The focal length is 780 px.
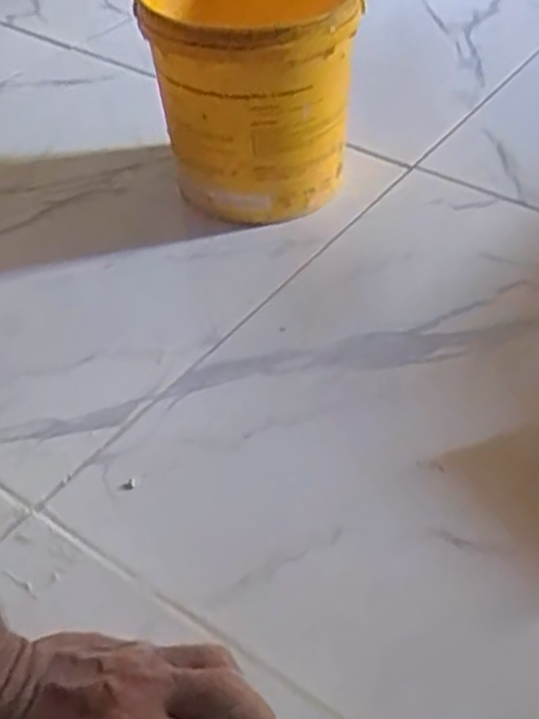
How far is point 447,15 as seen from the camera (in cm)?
99.8

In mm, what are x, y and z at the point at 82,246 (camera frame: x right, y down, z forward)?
(-176, -107, 759)

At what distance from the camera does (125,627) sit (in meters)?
0.475

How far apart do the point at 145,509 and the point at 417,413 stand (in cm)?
20.8

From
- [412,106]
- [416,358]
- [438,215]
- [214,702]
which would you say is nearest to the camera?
[214,702]

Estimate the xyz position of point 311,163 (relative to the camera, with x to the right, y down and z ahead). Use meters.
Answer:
(0.039, -0.176, 0.706)

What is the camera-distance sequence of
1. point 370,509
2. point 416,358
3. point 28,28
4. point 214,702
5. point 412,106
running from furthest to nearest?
point 28,28
point 412,106
point 416,358
point 370,509
point 214,702

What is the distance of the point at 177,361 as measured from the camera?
0.631 metres

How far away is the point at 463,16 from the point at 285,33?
0.504 metres

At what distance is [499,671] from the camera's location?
17.24 inches

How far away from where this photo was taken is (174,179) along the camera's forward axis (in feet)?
2.607

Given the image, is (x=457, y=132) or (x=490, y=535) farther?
(x=457, y=132)

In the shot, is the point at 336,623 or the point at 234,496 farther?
the point at 234,496

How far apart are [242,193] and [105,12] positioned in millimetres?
556

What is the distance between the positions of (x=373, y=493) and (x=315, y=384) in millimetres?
111

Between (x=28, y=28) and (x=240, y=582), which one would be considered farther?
(x=28, y=28)

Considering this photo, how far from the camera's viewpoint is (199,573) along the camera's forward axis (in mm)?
498

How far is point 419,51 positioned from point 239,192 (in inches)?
16.19

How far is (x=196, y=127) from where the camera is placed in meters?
0.669

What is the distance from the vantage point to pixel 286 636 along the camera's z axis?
1.517 feet

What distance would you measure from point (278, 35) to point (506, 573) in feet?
1.398

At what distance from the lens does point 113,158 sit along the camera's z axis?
81.6 centimetres

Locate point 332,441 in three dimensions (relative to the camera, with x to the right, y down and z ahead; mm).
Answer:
(45, 59, 560)
